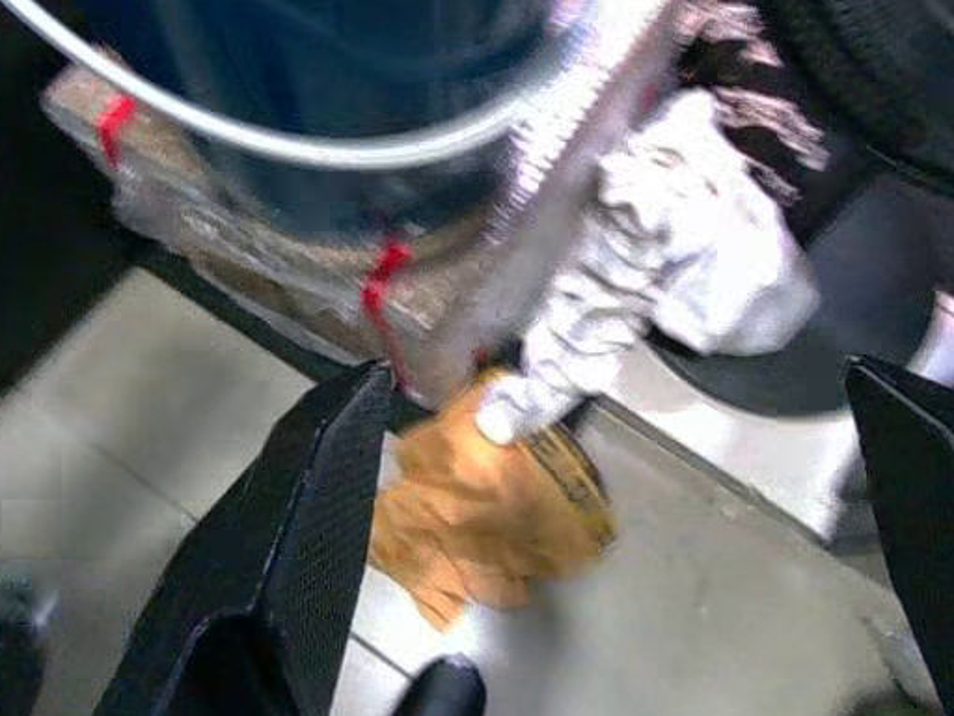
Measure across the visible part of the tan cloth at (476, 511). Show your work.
Real size ≈ 19.6 cm
Edges: (389, 576), (574, 440)
Apparent size = √((574 − 389)² + (576 − 440)²) = 230 px
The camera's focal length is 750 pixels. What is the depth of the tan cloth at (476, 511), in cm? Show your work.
Depth = focal length × real size ÷ apparent size = 750 × 19.6 ÷ 230 = 63.9 cm
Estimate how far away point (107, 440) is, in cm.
68.7
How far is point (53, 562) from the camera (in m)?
0.646
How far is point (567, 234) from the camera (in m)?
0.620
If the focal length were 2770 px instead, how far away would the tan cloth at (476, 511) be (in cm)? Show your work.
Depth = focal length × real size ÷ apparent size = 2770 × 19.6 ÷ 230 = 236.1 cm
